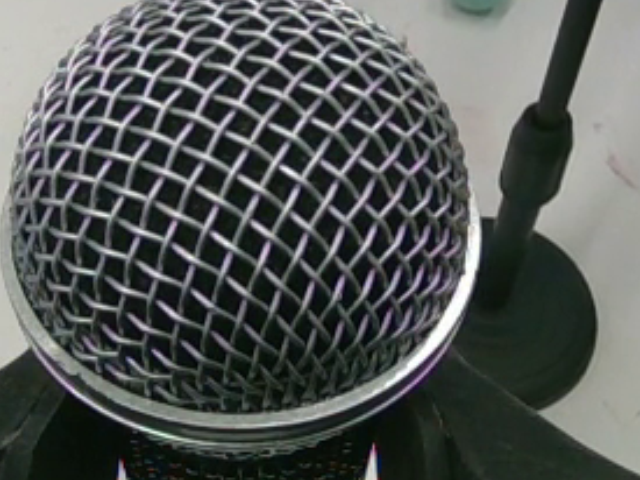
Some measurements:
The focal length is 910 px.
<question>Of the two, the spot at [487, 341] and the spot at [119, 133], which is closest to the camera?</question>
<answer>the spot at [119, 133]</answer>
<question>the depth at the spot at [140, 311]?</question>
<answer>8.7 cm</answer>
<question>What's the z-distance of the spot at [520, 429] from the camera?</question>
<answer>9.1 cm</answer>
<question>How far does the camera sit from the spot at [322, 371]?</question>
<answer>9.2 cm</answer>
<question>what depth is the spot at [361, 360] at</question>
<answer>9.4 cm</answer>
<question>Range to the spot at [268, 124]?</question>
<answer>8.6 cm</answer>
